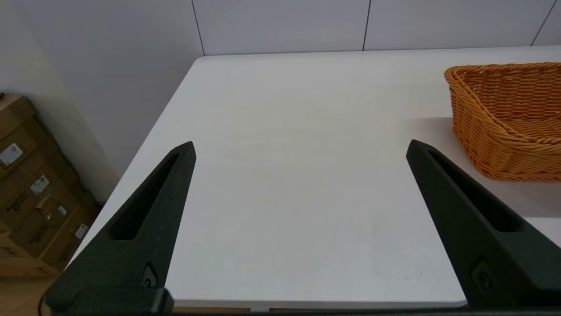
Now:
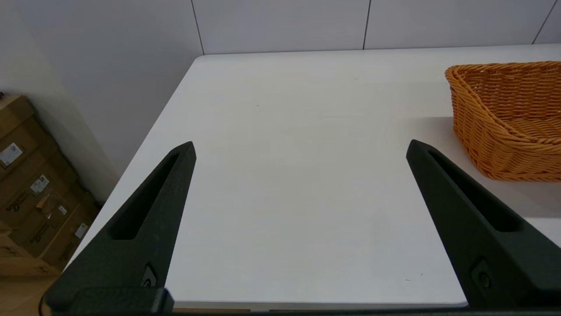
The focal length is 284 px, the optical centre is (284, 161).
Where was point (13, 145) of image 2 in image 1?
[13, 145]
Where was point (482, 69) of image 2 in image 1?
[481, 70]
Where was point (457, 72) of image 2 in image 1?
[457, 73]
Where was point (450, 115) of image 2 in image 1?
[450, 115]
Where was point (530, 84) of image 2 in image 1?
[529, 84]
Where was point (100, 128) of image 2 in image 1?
[100, 128]
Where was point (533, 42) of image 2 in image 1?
[531, 44]
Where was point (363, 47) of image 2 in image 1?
[363, 48]
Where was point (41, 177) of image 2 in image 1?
[41, 177]
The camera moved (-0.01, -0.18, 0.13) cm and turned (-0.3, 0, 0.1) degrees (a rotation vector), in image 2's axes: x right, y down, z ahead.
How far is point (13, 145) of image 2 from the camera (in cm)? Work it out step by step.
Same point in image 1: (13, 145)
Lens distortion: small
Corrected for the turn = (13, 145) rotated by (0.3, 0, -0.1) degrees = (13, 144)
Disparity in y = 144 − 145 = -1 px, too small to triangulate
Depth by eye ≈ 80.5 cm
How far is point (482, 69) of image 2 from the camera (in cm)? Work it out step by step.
Same point in image 1: (481, 70)
Lens distortion: small
Corrected for the turn = (481, 70) rotated by (0.3, 0, -0.1) degrees = (481, 68)
Disparity in x = 481 − 482 = -1 px, too small to triangulate
Depth by eye ≈ 42.4 cm
